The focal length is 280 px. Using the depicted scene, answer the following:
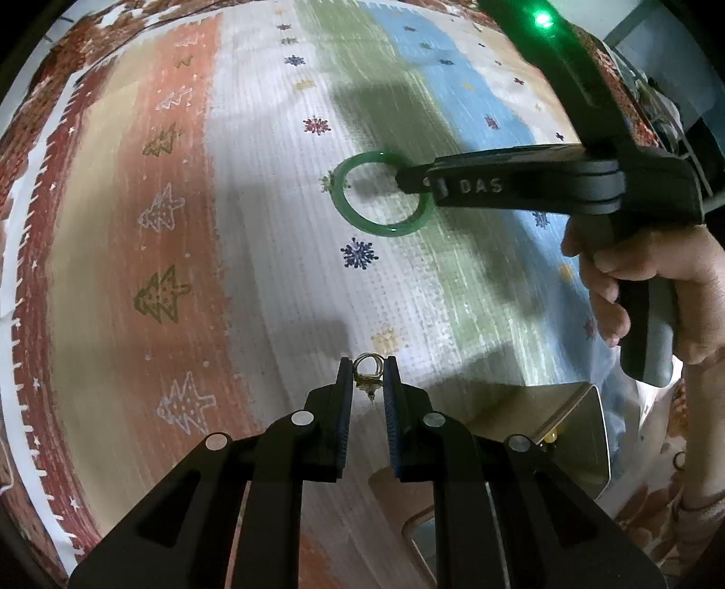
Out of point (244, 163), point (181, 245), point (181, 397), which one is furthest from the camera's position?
point (244, 163)

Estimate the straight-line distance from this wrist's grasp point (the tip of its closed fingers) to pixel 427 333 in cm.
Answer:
6.2

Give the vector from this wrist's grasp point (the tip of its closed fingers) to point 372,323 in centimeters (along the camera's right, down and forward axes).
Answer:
(0.4, -2.0, 3.9)

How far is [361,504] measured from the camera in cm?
14.0

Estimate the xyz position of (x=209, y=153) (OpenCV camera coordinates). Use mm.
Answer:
(-121, -112, 167)

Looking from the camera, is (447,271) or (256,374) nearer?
(256,374)

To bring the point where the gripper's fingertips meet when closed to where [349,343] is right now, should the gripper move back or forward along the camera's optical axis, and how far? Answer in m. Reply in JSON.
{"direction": "forward", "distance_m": 0.033}

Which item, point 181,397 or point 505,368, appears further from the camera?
point 505,368

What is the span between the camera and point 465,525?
0.131 feet

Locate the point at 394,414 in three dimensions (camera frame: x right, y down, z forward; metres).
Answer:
(0.009, 0.036, 0.083)

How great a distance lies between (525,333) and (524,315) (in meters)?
0.01

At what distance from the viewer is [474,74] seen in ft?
0.86

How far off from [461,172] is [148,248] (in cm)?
19.3

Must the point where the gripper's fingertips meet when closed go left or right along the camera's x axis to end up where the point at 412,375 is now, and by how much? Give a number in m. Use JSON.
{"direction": "right", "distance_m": 0.028}

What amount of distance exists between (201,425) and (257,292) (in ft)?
0.29

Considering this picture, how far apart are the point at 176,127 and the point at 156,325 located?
0.563 feet

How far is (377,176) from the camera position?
0.19 m

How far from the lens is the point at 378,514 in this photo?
0.460 ft

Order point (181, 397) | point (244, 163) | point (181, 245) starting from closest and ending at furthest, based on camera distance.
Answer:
point (181, 397) < point (181, 245) < point (244, 163)

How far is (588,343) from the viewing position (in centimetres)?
20.6

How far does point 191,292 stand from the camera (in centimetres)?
14.7

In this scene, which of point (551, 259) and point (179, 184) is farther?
point (551, 259)

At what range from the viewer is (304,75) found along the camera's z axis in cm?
20.2

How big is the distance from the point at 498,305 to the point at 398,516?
15.9 centimetres

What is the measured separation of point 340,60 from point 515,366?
343 millimetres

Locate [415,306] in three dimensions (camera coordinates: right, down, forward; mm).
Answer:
(31, 4, 178)

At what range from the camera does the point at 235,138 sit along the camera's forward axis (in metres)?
0.17
